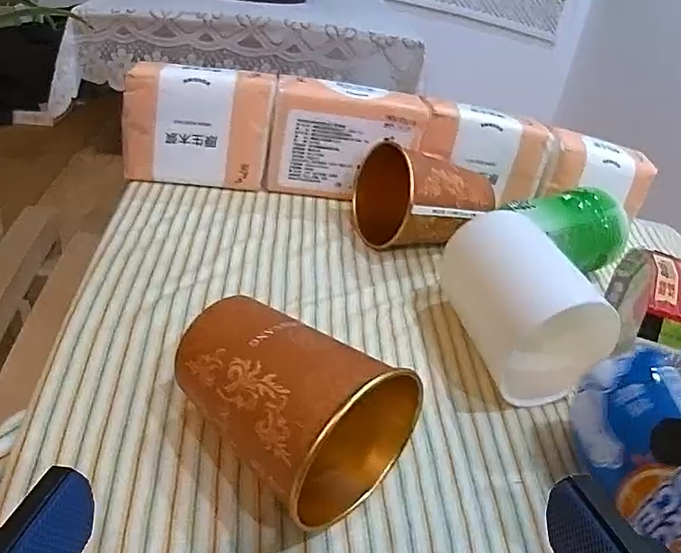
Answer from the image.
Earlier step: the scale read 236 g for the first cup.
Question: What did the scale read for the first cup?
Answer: 236 g

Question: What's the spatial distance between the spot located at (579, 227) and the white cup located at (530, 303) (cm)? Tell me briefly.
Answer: Somewhere around 14.3 cm.

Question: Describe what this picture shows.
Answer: Two brown cups with gold trim and a white cup lie on their sides on a table, with a row of wrapped packs behind them and some colourful containers to the right.

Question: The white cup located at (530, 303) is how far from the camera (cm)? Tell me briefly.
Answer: Around 25.9 cm.

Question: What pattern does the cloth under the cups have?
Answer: Thin coloured stripes

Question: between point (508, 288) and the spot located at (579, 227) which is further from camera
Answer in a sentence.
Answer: I think the spot located at (579, 227).

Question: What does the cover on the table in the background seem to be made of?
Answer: It seems to be made of white lace fabric.

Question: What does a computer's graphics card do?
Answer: It produces the images that are shown on the screen.

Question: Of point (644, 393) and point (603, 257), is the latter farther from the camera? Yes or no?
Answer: Yes

